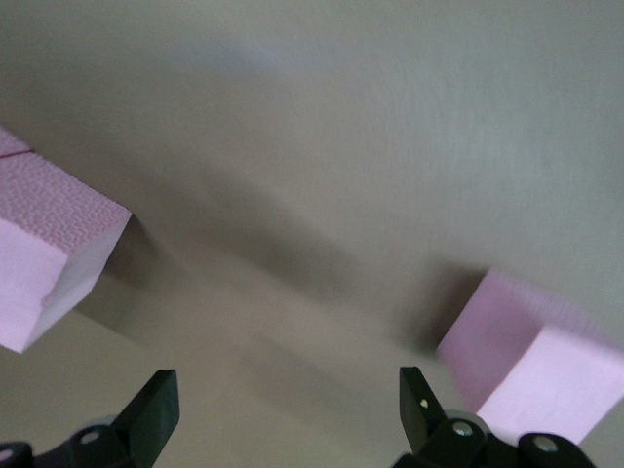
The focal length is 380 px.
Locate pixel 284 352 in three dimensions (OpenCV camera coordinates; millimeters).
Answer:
(-20, 76, 244)

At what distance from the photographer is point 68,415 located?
264 millimetres

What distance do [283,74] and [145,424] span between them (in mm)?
160

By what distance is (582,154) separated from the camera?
20.0 cm

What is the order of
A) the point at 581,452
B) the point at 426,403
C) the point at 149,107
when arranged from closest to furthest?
the point at 581,452
the point at 426,403
the point at 149,107

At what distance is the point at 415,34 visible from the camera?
18.0 centimetres

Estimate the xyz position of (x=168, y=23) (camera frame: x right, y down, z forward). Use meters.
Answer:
(-0.069, -0.100, 0.177)

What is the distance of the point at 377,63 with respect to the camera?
185mm

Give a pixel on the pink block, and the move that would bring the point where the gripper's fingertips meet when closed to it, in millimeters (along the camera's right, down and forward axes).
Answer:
(44, 259), offset (-102, -50, -8)

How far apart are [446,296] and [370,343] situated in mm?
56

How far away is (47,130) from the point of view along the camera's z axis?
7.61 inches

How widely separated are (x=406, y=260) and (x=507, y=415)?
0.094 meters

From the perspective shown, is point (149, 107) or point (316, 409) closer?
point (149, 107)

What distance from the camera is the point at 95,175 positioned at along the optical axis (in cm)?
20.2

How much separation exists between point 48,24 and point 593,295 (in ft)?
1.091

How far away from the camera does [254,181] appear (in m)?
0.205

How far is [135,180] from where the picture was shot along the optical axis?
20.3 cm
